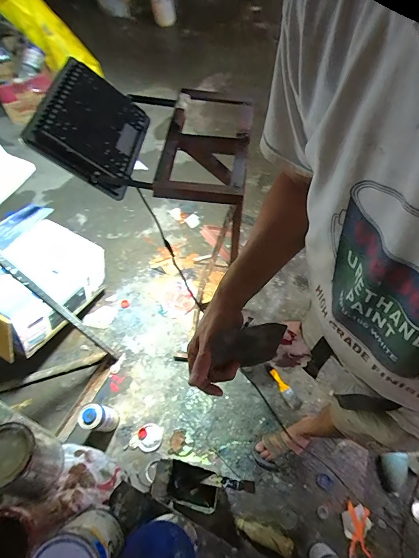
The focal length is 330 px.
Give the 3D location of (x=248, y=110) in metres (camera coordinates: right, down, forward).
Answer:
(0.084, -0.369, 0.722)

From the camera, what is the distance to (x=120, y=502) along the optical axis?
58.1 centimetres

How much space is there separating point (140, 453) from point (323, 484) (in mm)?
659

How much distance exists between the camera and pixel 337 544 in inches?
41.98

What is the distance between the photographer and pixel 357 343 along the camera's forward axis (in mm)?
381

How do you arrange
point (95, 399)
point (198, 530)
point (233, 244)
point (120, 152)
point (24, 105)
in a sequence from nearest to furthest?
1. point (198, 530)
2. point (120, 152)
3. point (233, 244)
4. point (95, 399)
5. point (24, 105)

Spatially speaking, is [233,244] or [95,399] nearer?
[233,244]

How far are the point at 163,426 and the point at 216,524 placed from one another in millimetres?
363

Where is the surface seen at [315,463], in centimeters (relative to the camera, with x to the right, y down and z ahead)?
(37.3, 65.0, 116.5)

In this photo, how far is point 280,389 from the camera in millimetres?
1304

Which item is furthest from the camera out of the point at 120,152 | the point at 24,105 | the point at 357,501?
the point at 24,105

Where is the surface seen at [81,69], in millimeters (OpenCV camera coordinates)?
(-269, -440, 695)

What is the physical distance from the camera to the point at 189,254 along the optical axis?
162.1cm

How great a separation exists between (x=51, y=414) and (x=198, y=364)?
1121 mm

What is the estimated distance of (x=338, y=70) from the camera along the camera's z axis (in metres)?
0.243

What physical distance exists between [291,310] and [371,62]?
1.301 m

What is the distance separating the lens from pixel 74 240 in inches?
52.16

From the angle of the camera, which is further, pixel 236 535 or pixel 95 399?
pixel 95 399

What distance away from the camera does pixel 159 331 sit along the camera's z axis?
145.7cm

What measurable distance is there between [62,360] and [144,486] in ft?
1.949

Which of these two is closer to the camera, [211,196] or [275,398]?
[211,196]

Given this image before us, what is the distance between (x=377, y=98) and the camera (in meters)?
0.220

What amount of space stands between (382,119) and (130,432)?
1.327 meters
